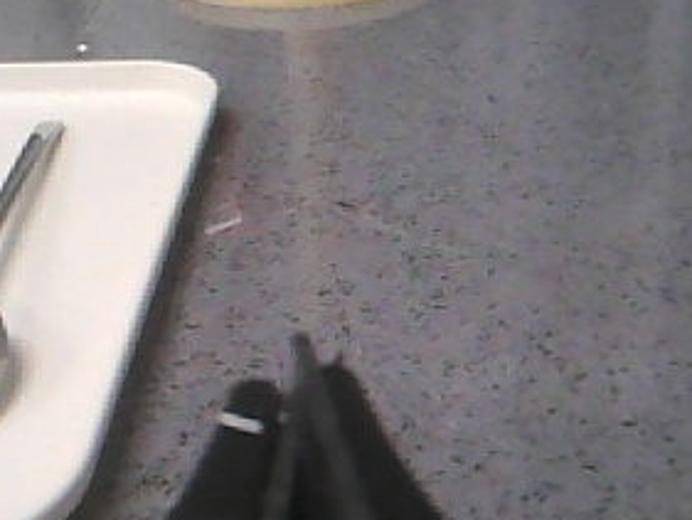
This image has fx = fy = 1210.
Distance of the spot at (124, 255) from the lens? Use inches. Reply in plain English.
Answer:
The depth of the spot at (124, 255) is 14 inches.
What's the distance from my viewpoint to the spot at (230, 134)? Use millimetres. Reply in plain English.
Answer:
The z-distance from the camera to the spot at (230, 134) is 423 millimetres.
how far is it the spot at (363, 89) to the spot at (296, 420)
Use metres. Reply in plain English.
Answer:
The actual distance between the spot at (363, 89) and the spot at (296, 420) is close to 0.36 metres.
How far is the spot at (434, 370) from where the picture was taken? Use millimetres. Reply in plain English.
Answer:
In camera coordinates, the spot at (434, 370) has a depth of 294 millimetres.
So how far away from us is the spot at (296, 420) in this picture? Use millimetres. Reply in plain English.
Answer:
The distance from the camera to the spot at (296, 420) is 104 millimetres.
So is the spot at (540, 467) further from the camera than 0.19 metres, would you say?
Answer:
Yes
